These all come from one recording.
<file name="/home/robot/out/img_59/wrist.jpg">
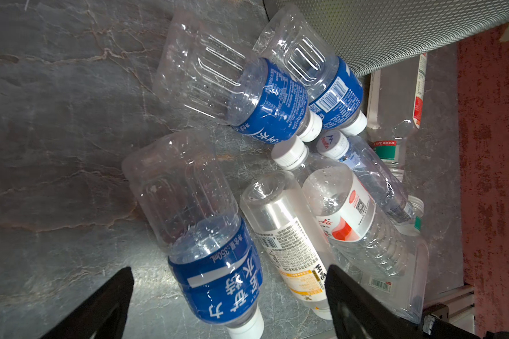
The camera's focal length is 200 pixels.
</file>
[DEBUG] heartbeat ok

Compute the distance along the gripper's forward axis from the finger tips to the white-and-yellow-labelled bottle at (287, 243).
approximately 2.3 inches
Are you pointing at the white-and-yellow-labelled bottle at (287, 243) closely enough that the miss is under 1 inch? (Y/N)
N
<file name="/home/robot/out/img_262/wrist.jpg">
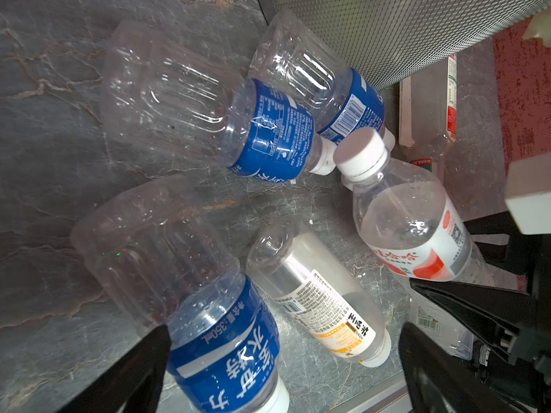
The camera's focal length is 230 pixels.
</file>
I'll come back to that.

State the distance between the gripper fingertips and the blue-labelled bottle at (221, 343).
approximately 1.7 inches
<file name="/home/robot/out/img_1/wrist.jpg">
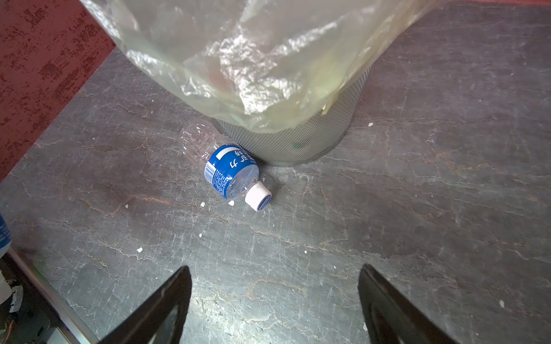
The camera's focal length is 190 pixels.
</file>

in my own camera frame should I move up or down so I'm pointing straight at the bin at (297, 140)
up
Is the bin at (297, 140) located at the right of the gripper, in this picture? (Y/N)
Y
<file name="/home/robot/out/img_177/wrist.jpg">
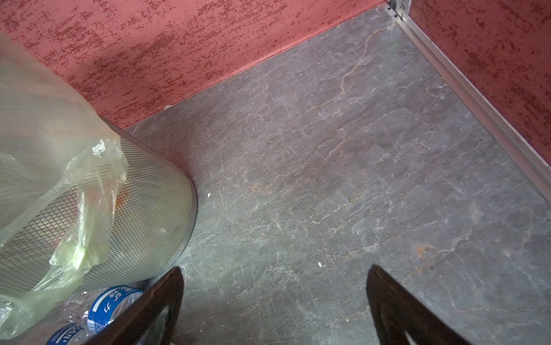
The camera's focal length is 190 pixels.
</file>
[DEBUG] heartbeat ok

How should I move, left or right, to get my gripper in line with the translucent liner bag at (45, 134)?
left
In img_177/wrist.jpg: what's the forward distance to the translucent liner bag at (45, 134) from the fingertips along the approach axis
approximately 3.6 inches
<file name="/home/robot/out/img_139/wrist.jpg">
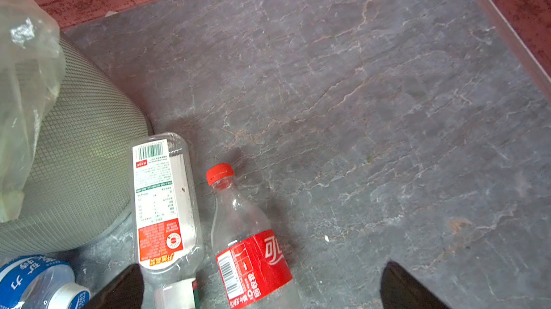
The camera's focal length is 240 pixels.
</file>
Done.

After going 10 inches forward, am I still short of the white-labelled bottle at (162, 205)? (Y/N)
N
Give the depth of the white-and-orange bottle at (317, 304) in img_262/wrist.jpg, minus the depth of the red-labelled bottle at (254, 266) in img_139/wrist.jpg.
-1.8 inches
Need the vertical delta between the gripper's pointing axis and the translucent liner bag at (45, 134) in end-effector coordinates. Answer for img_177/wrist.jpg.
1.5 inches up
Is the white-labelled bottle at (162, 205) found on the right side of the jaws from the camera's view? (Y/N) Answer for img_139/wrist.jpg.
N
